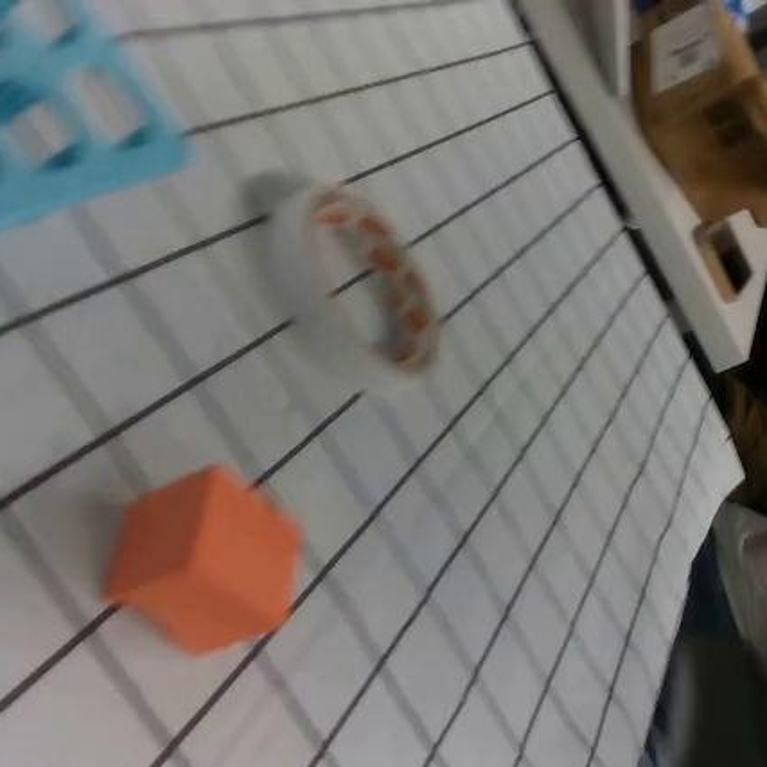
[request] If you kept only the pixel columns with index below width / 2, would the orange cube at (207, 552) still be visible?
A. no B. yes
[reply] B
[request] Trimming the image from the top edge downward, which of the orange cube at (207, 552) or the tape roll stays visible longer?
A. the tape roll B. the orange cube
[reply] B
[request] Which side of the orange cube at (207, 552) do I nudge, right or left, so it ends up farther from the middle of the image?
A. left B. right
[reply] B
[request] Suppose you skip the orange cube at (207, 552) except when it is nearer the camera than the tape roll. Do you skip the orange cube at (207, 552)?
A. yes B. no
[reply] B
